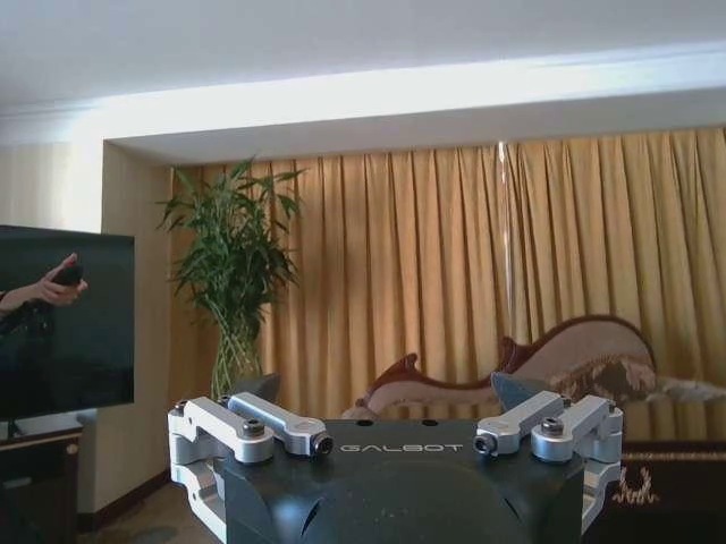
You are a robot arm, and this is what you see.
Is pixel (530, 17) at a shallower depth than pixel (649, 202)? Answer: yes
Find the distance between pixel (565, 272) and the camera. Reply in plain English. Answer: The z-distance from the camera to pixel (565, 272) is 3.17 meters.
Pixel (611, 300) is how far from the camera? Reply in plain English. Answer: Pixel (611, 300) has a depth from the camera of 3.12 meters.
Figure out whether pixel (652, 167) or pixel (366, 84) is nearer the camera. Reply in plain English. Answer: In the depth comparison of pixel (366, 84) and pixel (652, 167), the closer one is pixel (366, 84).
